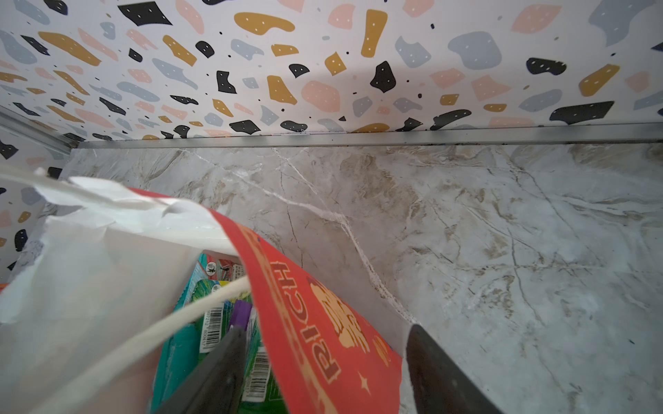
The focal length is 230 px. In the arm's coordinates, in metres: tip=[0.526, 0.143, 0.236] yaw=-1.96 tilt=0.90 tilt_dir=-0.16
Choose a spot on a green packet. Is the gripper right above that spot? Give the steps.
Green packet: at (258, 376)
Going straight down, the gripper lands at: (372, 318)
Gap right in the picture ≈ -0.101 m
Gap up in the picture ≈ -0.044 m
Picture right, in the arm's axes = (cos(yaw), sin(yaw)) = (cos(-1.96), sin(-1.96)) = (-0.379, -0.925)
Picture up, in the arm's axes = (-sin(yaw), cos(yaw)) = (0.925, -0.379)
Move = gap right × picture right + gap up × picture up = -0.101 × (-0.379, -0.925) + (-0.044) × (0.925, -0.379) = (-0.002, 0.110) m
Target = tip + move = (0.526, 0.143) + (-0.002, 0.110) = (0.524, 0.253) m
Distance to move = √((-0.002)² + 0.110²) = 0.110 m
Lined up (within 0.02 m)? 0.110 ≥ 0.02, so no
